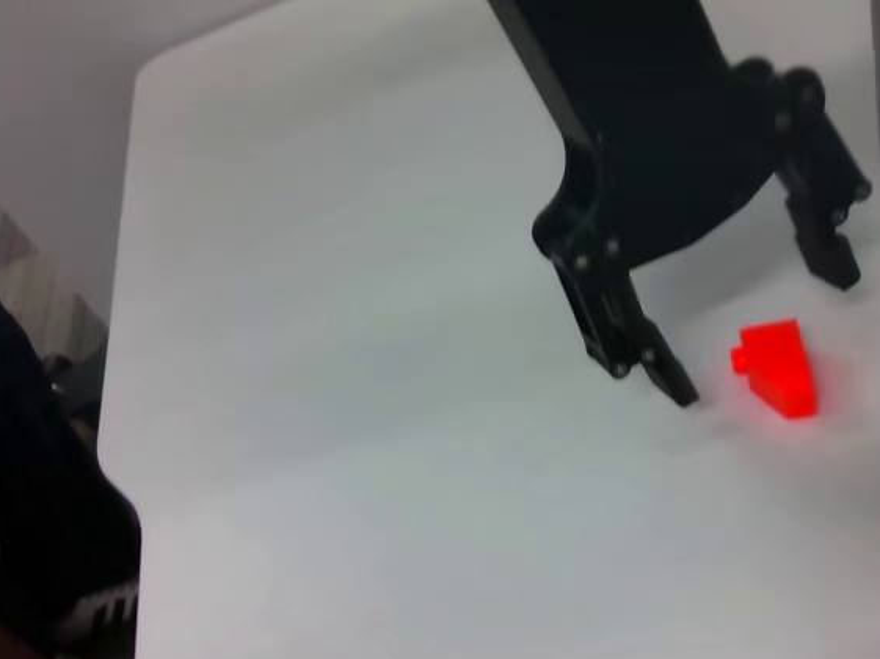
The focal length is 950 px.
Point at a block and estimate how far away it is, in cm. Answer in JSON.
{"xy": [780, 369], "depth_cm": 31.0}
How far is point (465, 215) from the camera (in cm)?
44.5
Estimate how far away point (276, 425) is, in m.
0.389
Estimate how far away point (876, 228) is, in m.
0.358
